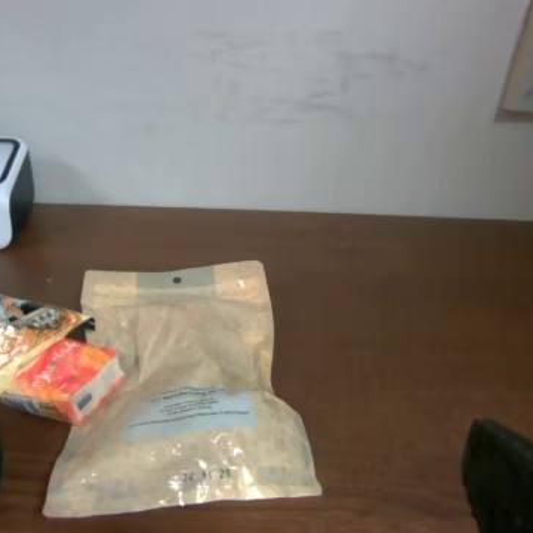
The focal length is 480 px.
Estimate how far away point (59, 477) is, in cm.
25.3
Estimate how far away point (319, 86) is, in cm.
56.6
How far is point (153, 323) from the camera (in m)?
0.35
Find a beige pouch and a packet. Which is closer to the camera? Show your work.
Beige pouch: pixel (193, 438), depth ≈ 26.4 cm
Packet: pixel (71, 376), depth ≈ 29.9 cm
Compare the depths: 26.4 < 29.9
Answer: beige pouch
